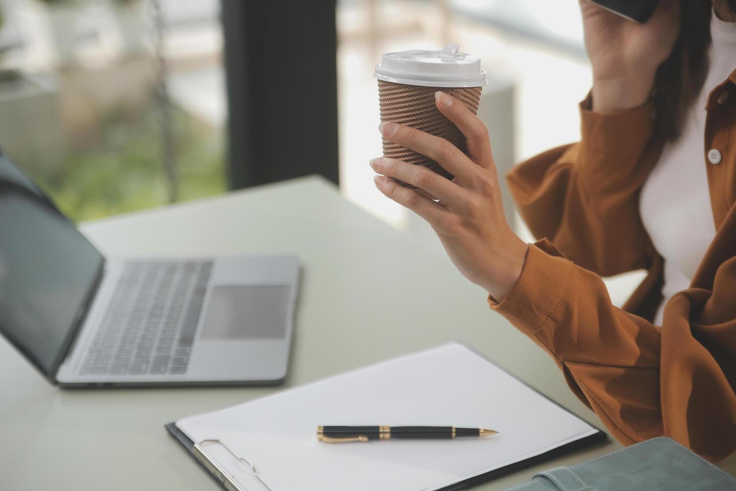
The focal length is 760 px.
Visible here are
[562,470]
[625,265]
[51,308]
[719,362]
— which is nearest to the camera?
[562,470]

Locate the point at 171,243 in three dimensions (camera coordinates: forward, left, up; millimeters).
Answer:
(1288, 331, 3)

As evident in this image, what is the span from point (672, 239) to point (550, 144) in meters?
1.77

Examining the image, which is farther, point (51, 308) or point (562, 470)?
point (51, 308)

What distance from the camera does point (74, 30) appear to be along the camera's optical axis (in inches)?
84.9

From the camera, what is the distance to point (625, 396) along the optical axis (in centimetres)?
79

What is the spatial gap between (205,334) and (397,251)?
38 cm

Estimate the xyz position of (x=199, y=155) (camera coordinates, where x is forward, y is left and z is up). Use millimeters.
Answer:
(2394, 526, 280)

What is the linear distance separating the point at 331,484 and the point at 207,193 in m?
1.84

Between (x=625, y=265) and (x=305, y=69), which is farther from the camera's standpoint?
(x=305, y=69)

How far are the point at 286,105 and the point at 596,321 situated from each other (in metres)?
1.56

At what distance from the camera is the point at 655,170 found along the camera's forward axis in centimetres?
104

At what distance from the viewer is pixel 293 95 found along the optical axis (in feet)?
7.16

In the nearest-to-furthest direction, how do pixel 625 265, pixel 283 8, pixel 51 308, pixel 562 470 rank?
1. pixel 562 470
2. pixel 51 308
3. pixel 625 265
4. pixel 283 8

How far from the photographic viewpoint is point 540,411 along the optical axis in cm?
82

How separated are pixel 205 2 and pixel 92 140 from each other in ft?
1.76

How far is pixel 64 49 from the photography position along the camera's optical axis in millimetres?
2179

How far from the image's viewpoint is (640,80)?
1029mm

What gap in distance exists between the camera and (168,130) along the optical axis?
93.3 inches

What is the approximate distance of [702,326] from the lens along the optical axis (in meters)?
0.78

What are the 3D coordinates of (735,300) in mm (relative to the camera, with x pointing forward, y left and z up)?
(766, -368, -55)

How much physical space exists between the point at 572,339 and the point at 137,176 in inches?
73.8
